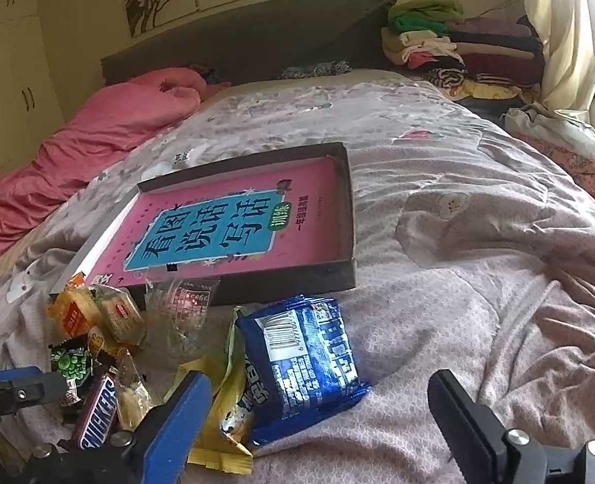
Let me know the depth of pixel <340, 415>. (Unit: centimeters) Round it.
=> 13 cm
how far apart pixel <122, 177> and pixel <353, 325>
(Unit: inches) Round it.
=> 23 in
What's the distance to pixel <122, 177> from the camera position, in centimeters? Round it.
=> 57 cm
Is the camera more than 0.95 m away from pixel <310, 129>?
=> No
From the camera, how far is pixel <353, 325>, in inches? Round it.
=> 7 in
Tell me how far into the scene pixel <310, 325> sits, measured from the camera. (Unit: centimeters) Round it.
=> 16 cm
